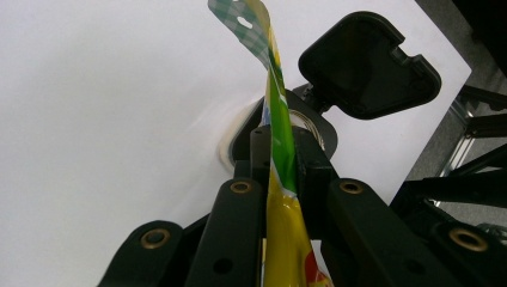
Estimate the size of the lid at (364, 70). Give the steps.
Actual size ≈ 7.1 cm
Edge pixels: (327, 32), (402, 110)
Apparent size = √((402 − 327)² + (110 − 32)²) = 108 px
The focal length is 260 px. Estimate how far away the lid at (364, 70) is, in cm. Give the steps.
Distance = focal length × actual size ÷ apparent size = 260 × 7.1 ÷ 108 = 17.1 cm
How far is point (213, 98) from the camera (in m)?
0.27
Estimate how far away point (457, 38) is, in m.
1.25
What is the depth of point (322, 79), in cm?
18.8
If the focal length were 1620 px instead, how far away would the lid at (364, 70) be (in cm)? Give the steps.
Distance = focal length × actual size ÷ apparent size = 1620 × 7.1 ÷ 108 = 106.5 cm
